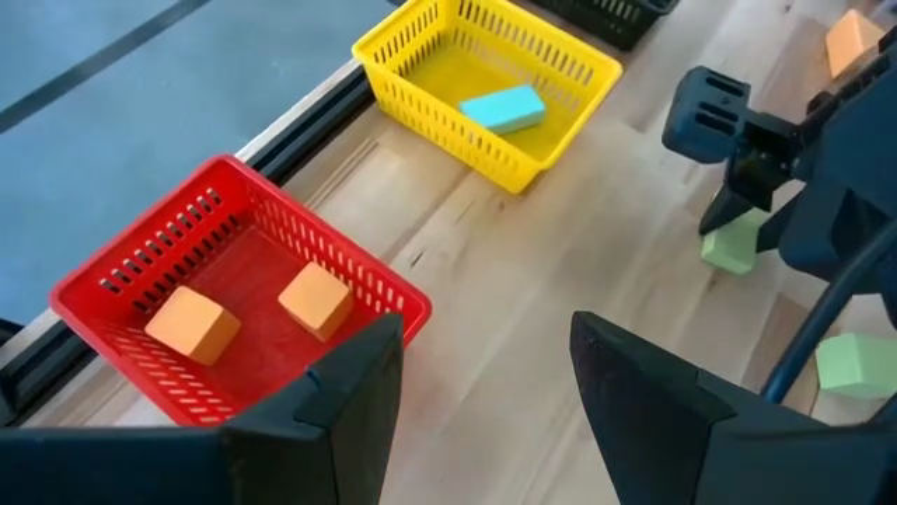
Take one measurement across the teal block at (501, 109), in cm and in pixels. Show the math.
True size ≈ 3.5 cm
Edge pixels: (496, 89), (508, 133)
Apparent size = √((508 - 496)² + (133 - 89)²) = 46 px
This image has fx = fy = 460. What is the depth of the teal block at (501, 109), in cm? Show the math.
Depth = focal length · true size / apparent size = 460 · 3.5 / 46 = 35.0 cm
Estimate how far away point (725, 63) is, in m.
0.406
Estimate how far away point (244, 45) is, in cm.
147.5
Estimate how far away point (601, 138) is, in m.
0.357
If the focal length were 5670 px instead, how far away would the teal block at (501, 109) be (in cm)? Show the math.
Depth = focal length · true size / apparent size = 5670 · 3.5 / 46 = 431.4 cm
